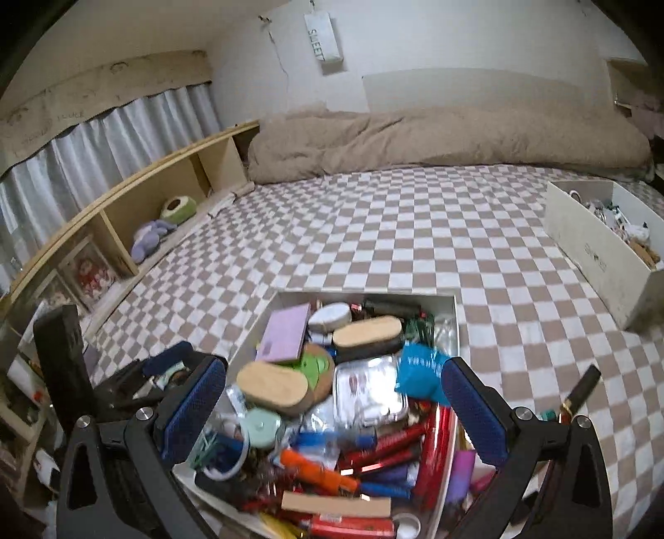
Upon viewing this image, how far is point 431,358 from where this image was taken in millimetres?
250

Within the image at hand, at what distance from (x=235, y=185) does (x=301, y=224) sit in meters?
0.658

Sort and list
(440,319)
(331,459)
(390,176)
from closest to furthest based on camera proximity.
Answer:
(331,459), (440,319), (390,176)

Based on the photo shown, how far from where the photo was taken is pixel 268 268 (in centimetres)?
55.4

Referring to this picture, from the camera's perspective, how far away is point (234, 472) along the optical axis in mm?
188

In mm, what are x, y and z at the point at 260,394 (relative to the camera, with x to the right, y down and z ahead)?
(-77, 115, 243)

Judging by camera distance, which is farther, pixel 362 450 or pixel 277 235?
pixel 277 235

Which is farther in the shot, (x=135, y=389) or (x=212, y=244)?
(x=212, y=244)

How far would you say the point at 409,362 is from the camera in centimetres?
24.6

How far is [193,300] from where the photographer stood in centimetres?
51.1

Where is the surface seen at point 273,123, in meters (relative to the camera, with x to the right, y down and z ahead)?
(-0.283, -0.751, 0.996)

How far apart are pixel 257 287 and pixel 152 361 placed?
1.058ft

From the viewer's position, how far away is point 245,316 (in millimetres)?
444

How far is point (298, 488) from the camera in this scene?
18.1 cm

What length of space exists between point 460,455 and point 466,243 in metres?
0.382

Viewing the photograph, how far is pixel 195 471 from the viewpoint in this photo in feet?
0.679

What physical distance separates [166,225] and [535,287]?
3.587 ft
